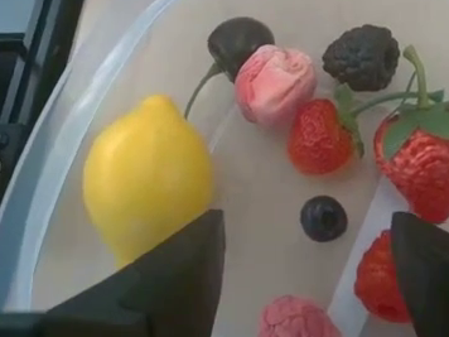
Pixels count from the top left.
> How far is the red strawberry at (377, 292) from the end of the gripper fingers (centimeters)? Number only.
2.6
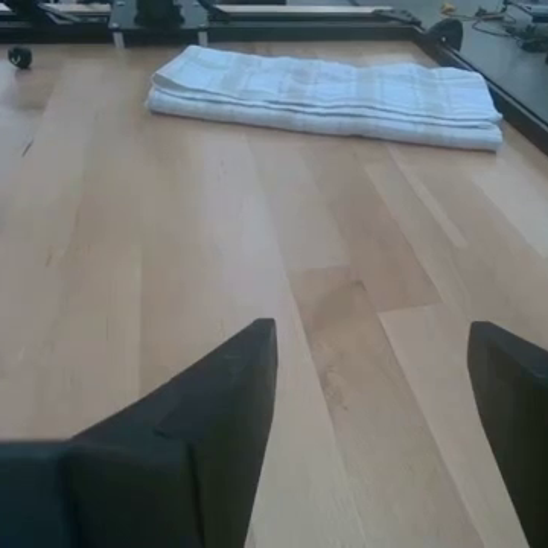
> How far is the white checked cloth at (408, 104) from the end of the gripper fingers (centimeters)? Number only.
44.6
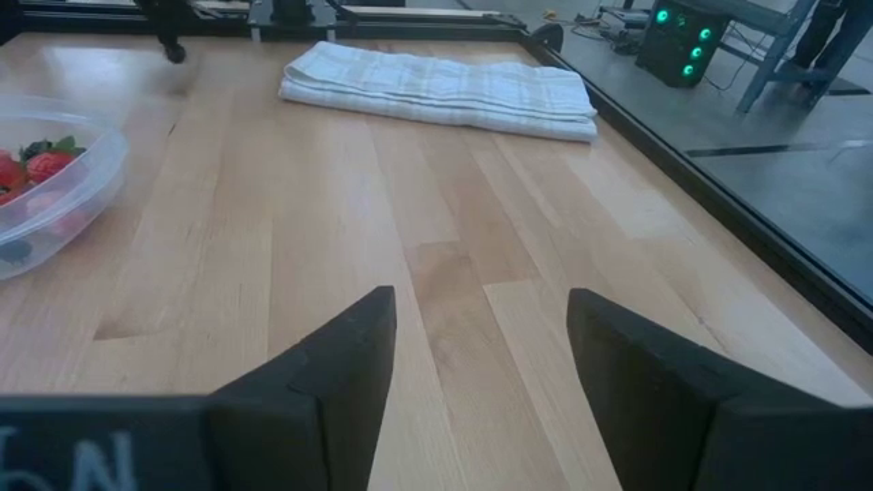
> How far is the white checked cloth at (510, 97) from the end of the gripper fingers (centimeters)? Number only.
44.6
